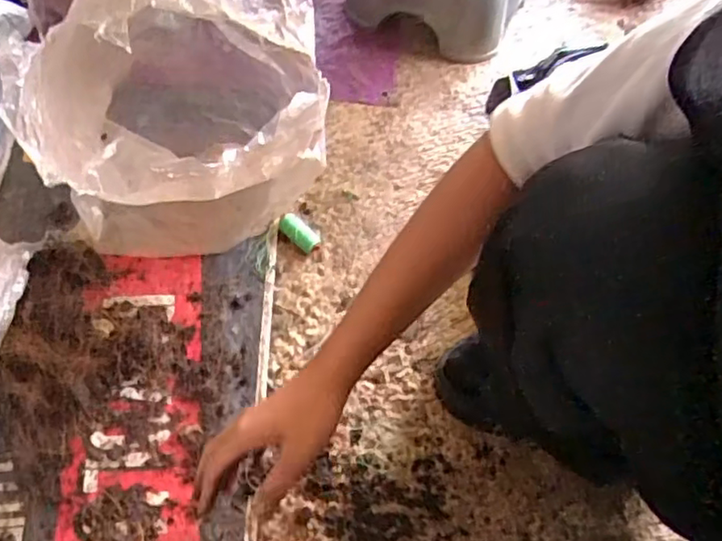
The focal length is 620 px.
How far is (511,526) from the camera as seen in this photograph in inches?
23.67

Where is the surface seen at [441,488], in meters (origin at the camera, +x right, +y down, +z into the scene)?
(0.076, 0.210, 0.612)

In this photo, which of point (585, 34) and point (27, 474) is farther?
point (585, 34)

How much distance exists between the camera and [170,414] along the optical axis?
600mm

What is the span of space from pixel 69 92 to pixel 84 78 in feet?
0.159

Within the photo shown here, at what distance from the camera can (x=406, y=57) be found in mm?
902

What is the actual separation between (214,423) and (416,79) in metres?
0.554

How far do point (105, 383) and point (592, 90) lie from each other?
0.499m

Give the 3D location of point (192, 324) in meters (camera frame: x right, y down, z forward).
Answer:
(-0.183, 0.059, 0.658)

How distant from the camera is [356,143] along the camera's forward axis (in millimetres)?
824

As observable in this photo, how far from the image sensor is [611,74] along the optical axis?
35.5 cm

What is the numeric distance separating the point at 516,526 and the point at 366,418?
0.554 feet

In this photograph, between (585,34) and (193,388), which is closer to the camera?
(193,388)

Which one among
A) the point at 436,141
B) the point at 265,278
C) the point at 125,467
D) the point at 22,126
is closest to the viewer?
the point at 22,126

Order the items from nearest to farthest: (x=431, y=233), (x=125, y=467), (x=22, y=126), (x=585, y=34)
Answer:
1. (x=22, y=126)
2. (x=431, y=233)
3. (x=125, y=467)
4. (x=585, y=34)

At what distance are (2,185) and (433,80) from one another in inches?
22.82

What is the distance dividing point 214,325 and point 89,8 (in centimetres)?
33.4

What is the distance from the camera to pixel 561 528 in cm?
60.5

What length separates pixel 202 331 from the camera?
648mm

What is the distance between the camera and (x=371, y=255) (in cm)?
73.8

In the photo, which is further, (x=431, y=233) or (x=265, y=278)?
(x=265, y=278)

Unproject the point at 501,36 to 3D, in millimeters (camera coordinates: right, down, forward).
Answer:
(195, -332, 926)

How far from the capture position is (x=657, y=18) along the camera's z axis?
994 millimetres
